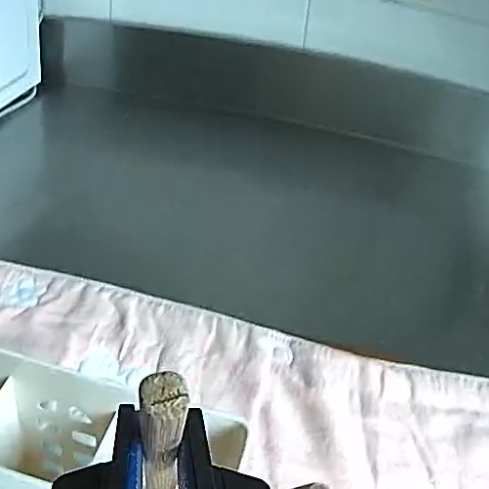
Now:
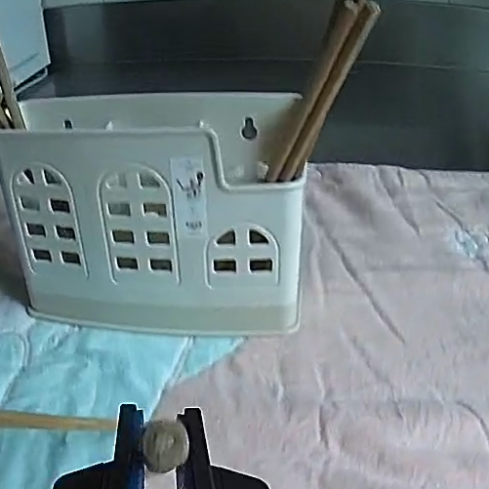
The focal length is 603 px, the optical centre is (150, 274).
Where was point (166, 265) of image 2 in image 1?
out of view
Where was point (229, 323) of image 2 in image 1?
out of view
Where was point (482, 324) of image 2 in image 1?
out of view
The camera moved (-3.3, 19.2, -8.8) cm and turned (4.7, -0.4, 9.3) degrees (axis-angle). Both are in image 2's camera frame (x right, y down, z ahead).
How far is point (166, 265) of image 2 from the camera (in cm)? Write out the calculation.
Match in image 1: out of view, so can't triangulate
Depth by eye ~ 37.3 cm
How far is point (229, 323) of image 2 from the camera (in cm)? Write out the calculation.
Match in image 1: out of view, so can't triangulate
Depth by eye ~ 38.8 cm
